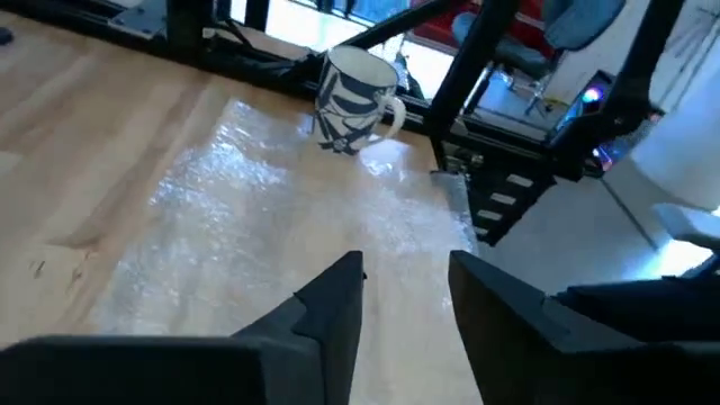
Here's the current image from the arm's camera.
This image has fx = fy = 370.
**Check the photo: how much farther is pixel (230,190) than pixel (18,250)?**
approx. 0.100 m

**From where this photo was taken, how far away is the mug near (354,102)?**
approx. 0.374 m

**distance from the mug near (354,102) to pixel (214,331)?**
approx. 0.248 m

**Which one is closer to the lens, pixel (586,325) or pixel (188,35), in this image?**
pixel (586,325)

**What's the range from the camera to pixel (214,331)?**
approx. 0.248 m

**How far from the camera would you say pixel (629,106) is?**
approx. 0.513 m

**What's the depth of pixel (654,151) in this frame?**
approx. 2.821 m

